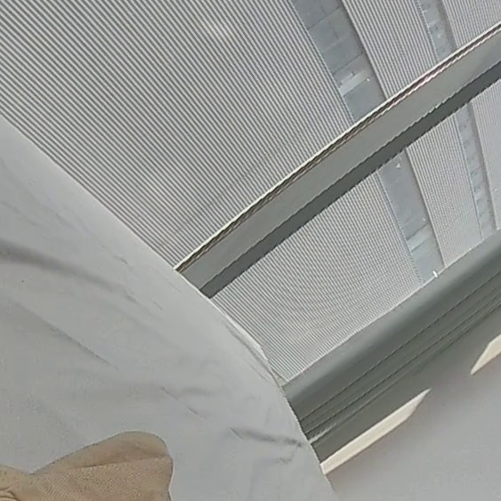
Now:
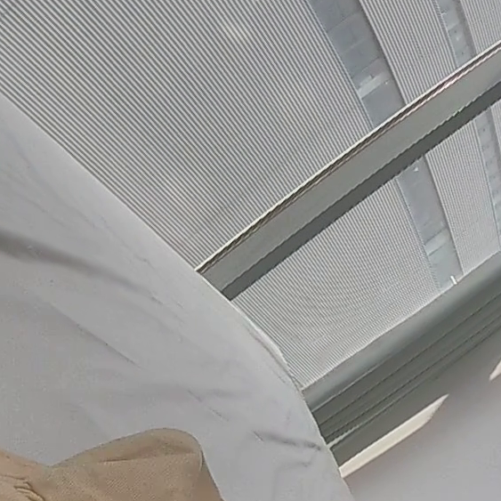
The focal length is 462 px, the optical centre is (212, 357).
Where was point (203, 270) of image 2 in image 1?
[182, 268]
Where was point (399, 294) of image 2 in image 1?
[381, 289]
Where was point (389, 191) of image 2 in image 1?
[370, 186]
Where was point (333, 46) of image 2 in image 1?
[311, 42]
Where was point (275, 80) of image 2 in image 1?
[253, 77]
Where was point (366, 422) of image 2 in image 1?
[347, 417]
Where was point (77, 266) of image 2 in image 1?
[51, 266]
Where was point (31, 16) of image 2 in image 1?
[7, 14]
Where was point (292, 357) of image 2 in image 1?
[272, 353]
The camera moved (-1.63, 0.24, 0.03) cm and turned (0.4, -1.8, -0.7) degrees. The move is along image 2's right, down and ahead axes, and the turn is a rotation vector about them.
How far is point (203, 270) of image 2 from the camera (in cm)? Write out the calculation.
Match in image 1: (182, 268)
Lens distortion: small
Corrected for the turn = (182, 268) rotated by (-0.4, 1.8, 0.7) degrees = (198, 271)
Parallax in x = 198 − 203 = -5 px, too small to triangulate
Depth ≈ 160.4 cm
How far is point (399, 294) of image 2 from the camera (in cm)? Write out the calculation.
Match in image 1: (381, 289)
Lens distortion: too large to triangulate
Depth ≈ 182.1 cm
